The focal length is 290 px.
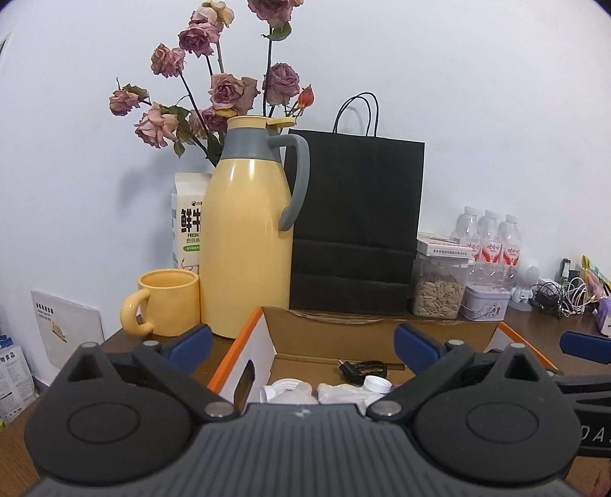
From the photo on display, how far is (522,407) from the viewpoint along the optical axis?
0.156ft

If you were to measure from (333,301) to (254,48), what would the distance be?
59.9 cm

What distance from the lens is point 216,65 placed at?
551mm

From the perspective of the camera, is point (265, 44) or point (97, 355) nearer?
point (97, 355)

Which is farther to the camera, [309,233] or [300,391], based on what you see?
[309,233]

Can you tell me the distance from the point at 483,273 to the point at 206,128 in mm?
662

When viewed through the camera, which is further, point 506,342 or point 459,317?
point 459,317

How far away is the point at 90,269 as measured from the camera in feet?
2.23

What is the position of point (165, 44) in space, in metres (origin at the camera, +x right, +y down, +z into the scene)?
(-0.367, -0.562, 0.536)

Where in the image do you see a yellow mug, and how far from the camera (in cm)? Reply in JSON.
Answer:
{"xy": [164, 302], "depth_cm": 36.0}

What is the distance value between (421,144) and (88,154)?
2.799 ft

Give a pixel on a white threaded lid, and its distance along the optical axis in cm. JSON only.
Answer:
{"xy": [285, 387], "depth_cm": 24.3}

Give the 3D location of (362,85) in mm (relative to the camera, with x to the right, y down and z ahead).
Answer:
(132, -379, 549)

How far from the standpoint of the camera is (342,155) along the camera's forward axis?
49.1cm

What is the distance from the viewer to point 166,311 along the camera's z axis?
363mm

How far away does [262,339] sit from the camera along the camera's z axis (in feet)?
1.03

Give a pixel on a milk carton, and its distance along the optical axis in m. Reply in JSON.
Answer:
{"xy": [189, 222], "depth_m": 0.451}

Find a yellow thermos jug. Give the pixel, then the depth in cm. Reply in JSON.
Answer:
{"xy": [248, 245], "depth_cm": 37.1}

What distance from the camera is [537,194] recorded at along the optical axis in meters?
0.57

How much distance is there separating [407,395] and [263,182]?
1.119ft

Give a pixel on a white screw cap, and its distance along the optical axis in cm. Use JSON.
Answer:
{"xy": [376, 382], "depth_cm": 26.8}

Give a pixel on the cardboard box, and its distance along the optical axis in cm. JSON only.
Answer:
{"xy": [382, 337], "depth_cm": 32.8}

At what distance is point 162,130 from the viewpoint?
0.38m
